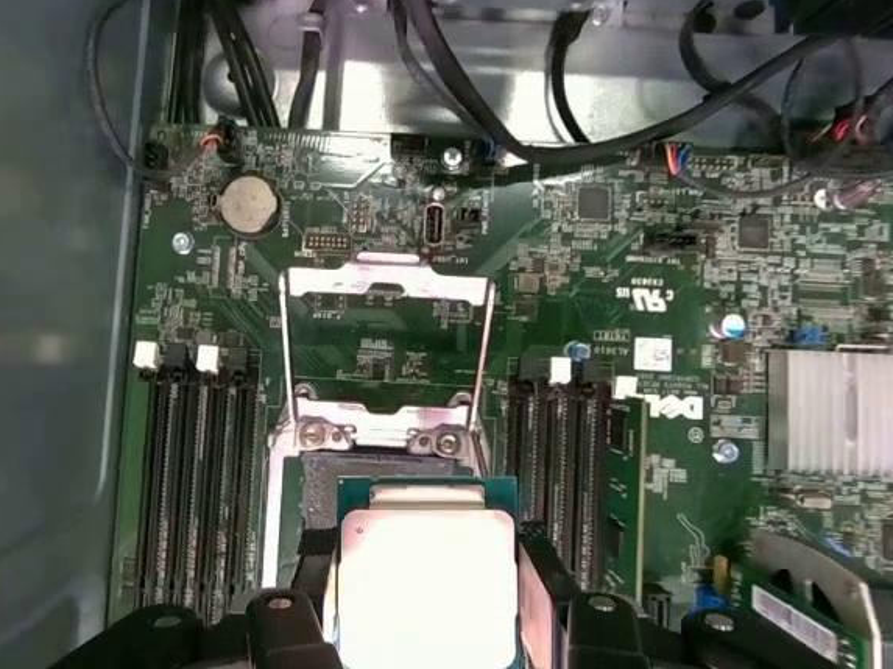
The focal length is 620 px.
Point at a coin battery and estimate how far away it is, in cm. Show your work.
Location: (250, 205)
Edges: (228, 184), (271, 227)
Apparent span = √((271 - 228)² + (227 - 184)²) = 61 px
True span ≈ 2.2 cm
Depth = focal length · true span / apparent span = 620 · 2.2 / 61 = 22.4 cm
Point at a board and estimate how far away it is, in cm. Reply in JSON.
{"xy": [613, 265], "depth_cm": 22.0}
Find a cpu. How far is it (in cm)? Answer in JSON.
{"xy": [426, 584], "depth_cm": 14.5}
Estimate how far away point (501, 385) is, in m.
0.216
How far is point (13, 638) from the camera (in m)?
0.163
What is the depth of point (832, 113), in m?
0.232
